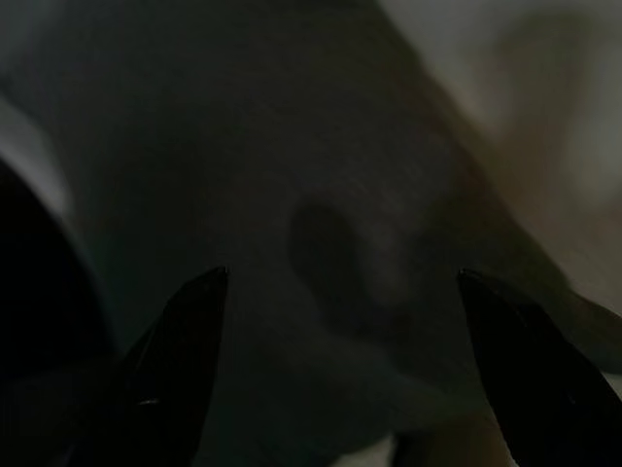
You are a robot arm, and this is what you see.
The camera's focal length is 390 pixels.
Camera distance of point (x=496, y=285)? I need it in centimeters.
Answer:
approx. 9.5 cm
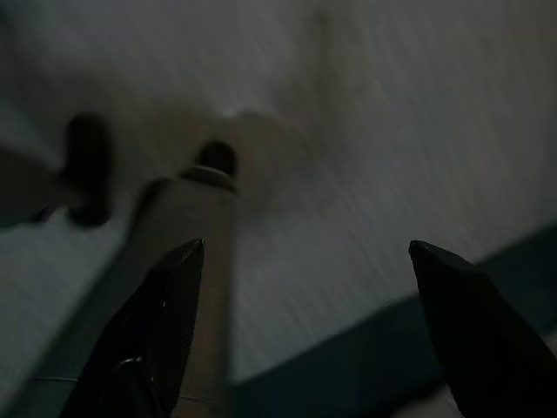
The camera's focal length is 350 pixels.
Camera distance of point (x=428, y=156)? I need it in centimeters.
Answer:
approx. 62.3 cm
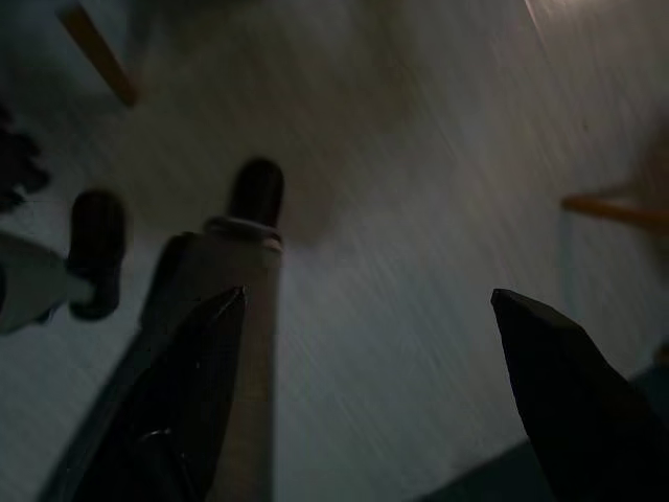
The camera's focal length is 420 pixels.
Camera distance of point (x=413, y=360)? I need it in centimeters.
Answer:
approx. 67.8 cm
